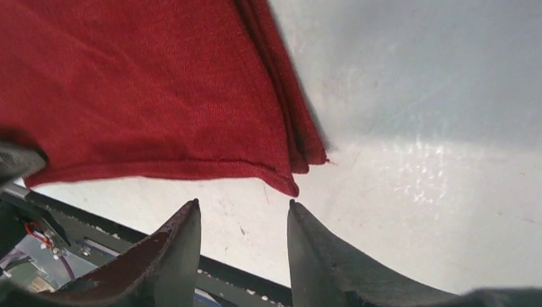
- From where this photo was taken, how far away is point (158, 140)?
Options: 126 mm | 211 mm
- 211 mm
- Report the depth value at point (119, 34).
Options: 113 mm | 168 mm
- 168 mm
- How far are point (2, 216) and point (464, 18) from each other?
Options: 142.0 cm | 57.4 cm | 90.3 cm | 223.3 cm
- 57.4 cm
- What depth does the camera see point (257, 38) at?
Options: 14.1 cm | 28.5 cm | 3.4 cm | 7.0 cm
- 14.1 cm
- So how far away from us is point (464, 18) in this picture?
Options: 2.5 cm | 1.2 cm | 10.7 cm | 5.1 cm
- 10.7 cm
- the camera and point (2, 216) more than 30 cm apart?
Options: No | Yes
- Yes
